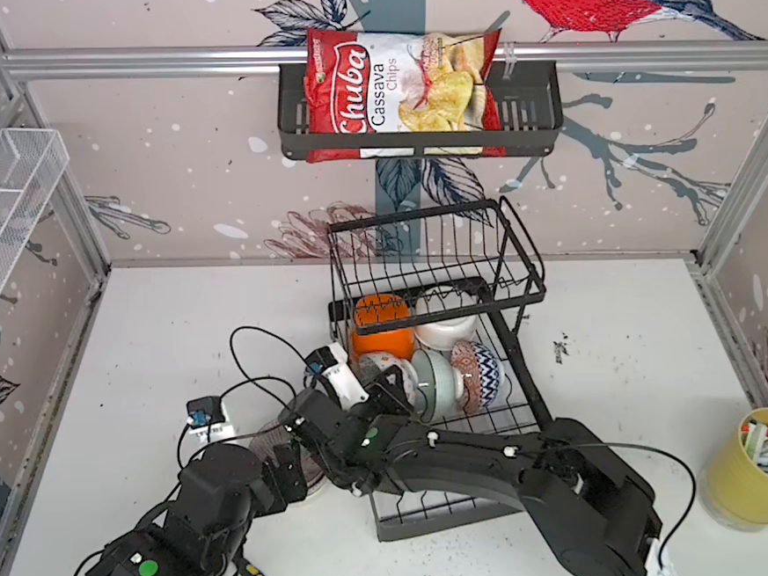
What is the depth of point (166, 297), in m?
1.21
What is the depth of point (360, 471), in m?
0.69
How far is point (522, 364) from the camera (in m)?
1.00
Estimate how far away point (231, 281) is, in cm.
122.7
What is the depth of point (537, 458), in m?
0.57
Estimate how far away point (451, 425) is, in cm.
97.9
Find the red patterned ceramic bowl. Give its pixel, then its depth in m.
(479, 371), 0.932 m
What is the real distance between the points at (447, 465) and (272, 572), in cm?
38.0
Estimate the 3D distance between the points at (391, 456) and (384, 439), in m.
0.04
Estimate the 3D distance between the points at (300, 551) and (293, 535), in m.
0.03
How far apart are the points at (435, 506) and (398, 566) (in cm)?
9.6
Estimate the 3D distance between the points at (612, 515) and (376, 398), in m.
0.35
